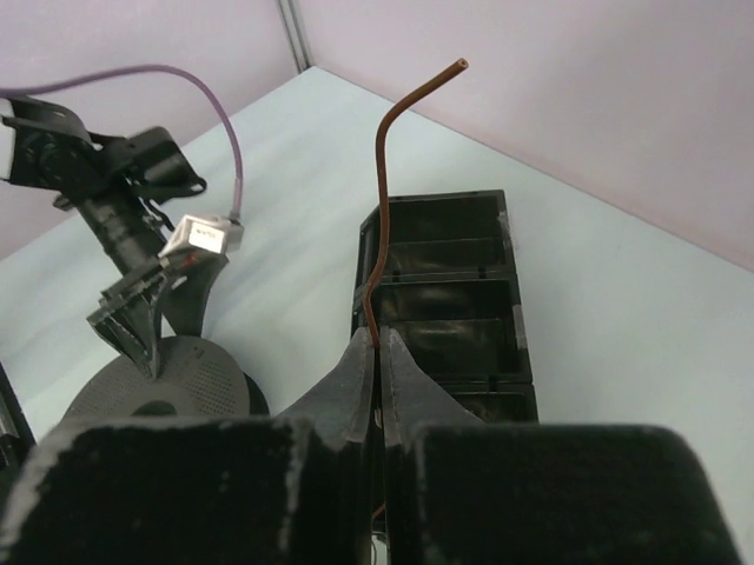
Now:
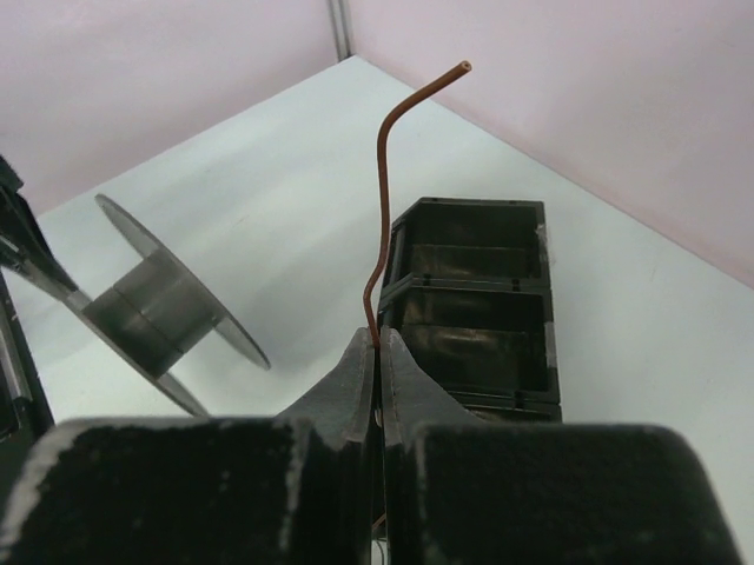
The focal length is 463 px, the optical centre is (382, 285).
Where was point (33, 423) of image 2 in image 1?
[19, 455]
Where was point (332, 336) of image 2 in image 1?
[311, 340]
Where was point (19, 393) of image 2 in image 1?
[4, 431]
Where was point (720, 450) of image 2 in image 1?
[690, 411]
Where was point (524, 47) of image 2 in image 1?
[472, 44]
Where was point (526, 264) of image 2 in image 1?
[493, 252]
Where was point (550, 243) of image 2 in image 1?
[513, 229]
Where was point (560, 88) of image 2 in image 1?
[510, 80]
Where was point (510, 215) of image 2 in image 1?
[473, 207]
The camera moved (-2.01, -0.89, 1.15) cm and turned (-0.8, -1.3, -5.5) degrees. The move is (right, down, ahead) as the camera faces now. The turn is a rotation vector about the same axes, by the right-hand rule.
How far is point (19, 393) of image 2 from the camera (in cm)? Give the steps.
In image 1: (4, 431)
Lens distortion: small
Without the rotation = (4, 431) rotated by (0.8, 1.3, 5.5) degrees = (11, 386)
Shift in x = 11 − 19 = -8 px, too small to triangulate
Depth by eye ≈ 53.6 cm
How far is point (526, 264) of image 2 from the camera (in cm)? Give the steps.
In image 1: (493, 252)
Lens distortion: small
Without the rotation = (493, 252) rotated by (0.8, 1.3, 5.5) degrees = (507, 257)
Shift in x = 507 − 526 = -19 px
Pixels from centre = 507 − 382 = 125 px
Depth = (focal length × move right − pixels from centre × move ahead) ÷ shift = (463 × (-2.01) − 125 × 1.15) ÷ (-19) = (-930.63 − 143.75) ÷ (-19) = -1074.38 ÷ (-19) = 56.5 cm
